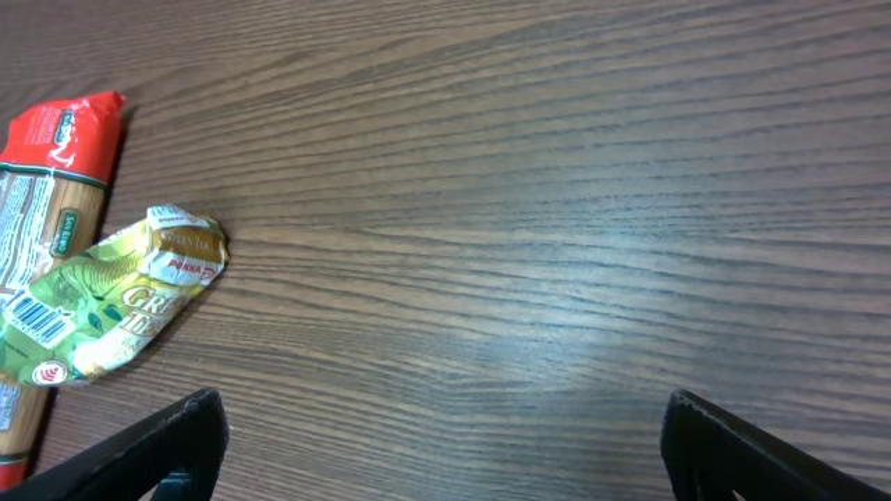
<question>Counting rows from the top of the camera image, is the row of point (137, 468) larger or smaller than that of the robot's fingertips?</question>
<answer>larger</answer>
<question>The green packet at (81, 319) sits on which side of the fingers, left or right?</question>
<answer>left</answer>
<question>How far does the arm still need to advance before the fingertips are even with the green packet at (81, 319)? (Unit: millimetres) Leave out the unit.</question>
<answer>140</answer>
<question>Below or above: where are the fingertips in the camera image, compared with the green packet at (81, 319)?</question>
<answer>below</answer>
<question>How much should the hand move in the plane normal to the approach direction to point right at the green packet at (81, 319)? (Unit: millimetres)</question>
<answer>204 to the left; 70 down</answer>
